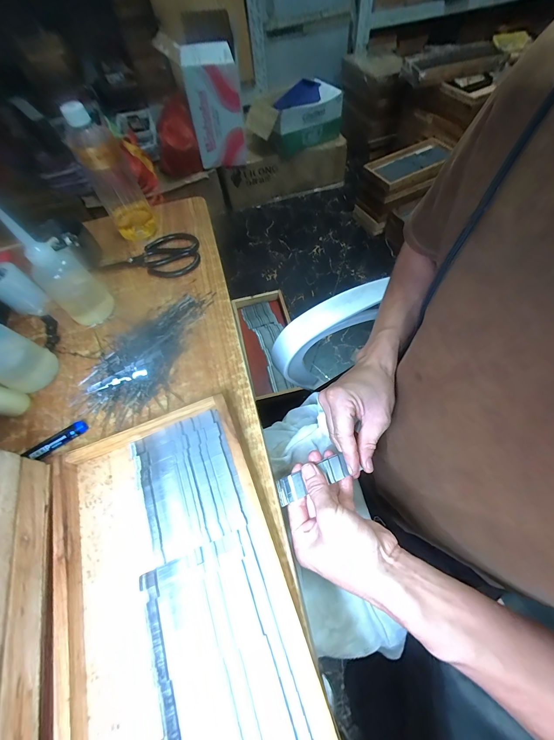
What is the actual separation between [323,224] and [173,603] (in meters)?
1.81

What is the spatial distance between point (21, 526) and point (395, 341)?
1.418 feet

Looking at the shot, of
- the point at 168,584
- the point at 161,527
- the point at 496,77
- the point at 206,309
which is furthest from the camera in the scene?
the point at 496,77

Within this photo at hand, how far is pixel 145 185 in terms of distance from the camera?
5.161 ft

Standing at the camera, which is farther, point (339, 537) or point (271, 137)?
point (271, 137)

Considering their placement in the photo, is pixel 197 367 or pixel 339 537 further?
pixel 197 367

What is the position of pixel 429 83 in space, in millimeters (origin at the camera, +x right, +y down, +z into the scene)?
(754, -1413, 1398)

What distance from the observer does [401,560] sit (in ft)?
0.82

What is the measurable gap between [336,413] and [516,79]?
28.9 cm

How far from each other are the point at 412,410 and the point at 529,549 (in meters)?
0.14

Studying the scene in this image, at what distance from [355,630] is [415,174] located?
1.72 m

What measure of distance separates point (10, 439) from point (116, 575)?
8.91 inches

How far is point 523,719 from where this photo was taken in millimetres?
197

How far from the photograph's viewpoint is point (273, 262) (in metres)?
1.57

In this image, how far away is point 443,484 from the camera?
28.3 cm

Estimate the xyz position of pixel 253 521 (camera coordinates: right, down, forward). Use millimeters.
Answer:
(-23, 152, 283)

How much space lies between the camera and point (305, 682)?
0.734 feet

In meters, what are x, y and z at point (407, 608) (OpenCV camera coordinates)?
(0.103, 0.188, 0.223)

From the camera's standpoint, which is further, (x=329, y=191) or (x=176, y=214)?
(x=329, y=191)

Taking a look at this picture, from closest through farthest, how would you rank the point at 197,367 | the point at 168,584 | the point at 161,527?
the point at 168,584, the point at 161,527, the point at 197,367

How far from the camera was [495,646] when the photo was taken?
21.1cm

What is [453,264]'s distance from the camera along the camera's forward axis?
0.23 metres

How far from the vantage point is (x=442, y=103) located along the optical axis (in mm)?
1481
